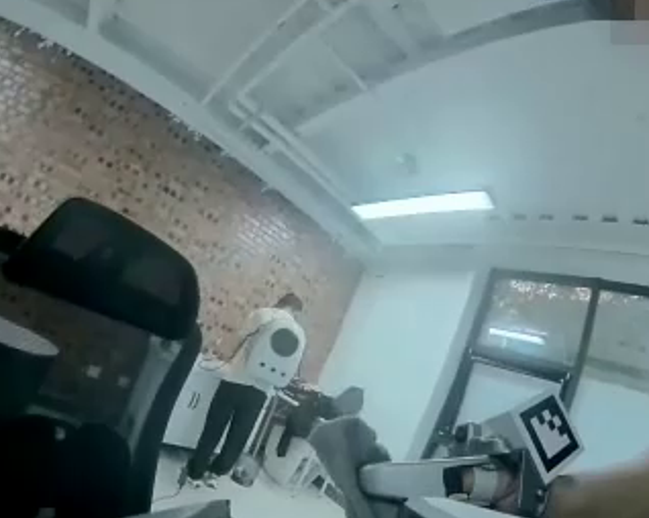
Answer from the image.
farther target (pixel (x=443, y=264), pixel (x=282, y=131)): pixel (x=443, y=264)
direct distance pixel (x=231, y=196)–pixel (x=258, y=186): 29 centimeters
pixel (x=237, y=327) camera depth: 271 centimeters
depth at pixel (x=241, y=121): 268 centimeters
